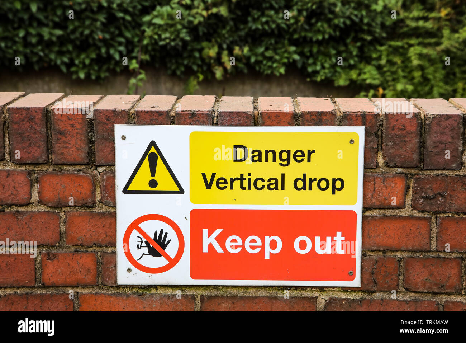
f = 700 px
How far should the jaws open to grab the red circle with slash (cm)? About 11 centimeters.
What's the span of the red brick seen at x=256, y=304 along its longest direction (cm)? About 22 centimeters.
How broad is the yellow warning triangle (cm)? About 10 centimeters.
